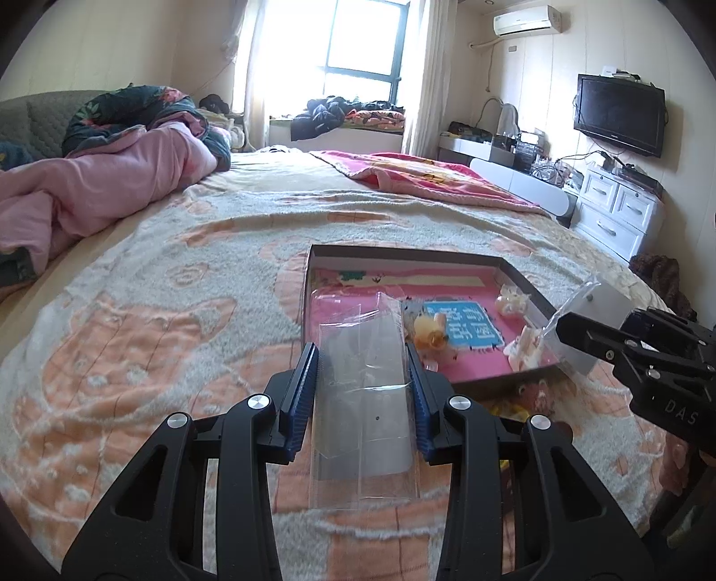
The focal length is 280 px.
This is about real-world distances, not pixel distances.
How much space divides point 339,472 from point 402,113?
3.232 m

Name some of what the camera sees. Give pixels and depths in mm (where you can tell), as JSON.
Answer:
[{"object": "yellow spiral tie", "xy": [428, 335]}, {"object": "dark open box", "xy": [403, 257], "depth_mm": 384}, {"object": "empty clear plastic sleeve", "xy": [365, 402]}]

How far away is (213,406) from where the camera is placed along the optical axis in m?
0.180

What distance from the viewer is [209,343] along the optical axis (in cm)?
24.4

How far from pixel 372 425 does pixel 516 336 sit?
27.4 centimetres

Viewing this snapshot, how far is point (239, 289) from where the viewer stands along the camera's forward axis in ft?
1.064

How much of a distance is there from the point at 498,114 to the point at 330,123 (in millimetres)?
1796

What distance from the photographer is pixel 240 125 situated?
1989 millimetres

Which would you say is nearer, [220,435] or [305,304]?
[220,435]

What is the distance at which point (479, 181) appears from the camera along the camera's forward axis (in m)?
1.219

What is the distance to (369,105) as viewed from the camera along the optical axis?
8.402 ft

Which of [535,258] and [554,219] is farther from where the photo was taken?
[554,219]

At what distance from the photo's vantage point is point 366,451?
0.089m

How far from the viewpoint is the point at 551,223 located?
0.828 meters

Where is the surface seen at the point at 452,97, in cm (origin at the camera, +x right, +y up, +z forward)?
(106.1, 208.5, 241.9)

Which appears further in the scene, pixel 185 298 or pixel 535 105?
pixel 535 105

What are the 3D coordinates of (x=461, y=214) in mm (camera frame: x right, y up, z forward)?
(260, 177, 641)

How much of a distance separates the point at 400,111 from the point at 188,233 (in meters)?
2.947
